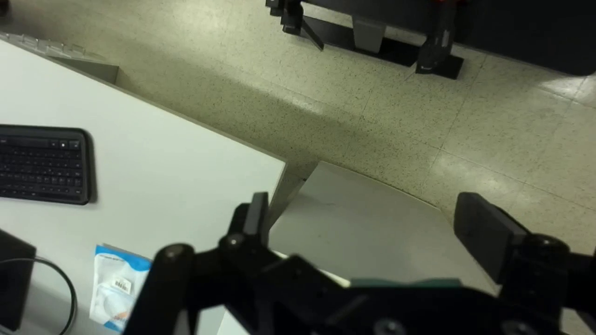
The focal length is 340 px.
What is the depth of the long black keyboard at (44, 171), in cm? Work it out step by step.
Actual span ~ 15.4 cm
Opposite edges: (43, 200), (47, 127)
Span in the image = sqrt((47 - 43)**2 + (200 - 127)**2) = 73 px
Depth = focal length * actual span / span in the image = 340 * 15.4 / 73 = 71.7 cm
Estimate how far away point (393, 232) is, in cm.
78.7
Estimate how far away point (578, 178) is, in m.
1.11
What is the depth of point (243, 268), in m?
0.10
